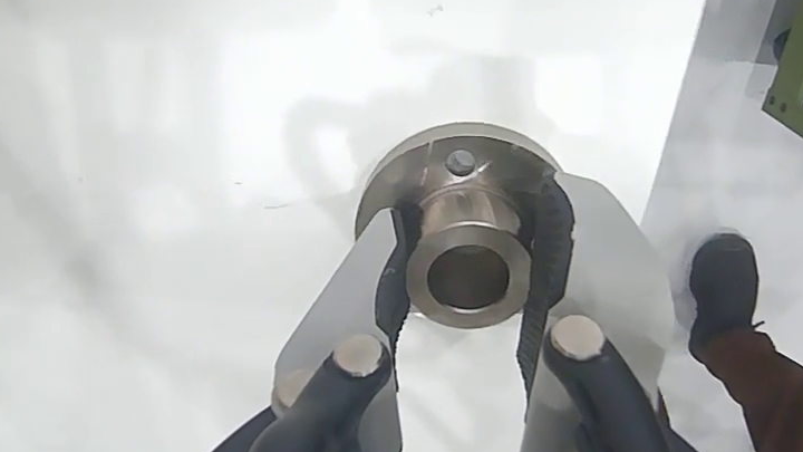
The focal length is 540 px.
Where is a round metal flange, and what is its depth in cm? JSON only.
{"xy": [471, 183], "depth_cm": 12.6}
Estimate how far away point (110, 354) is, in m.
0.163
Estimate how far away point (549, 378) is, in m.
0.083
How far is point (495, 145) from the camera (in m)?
0.122
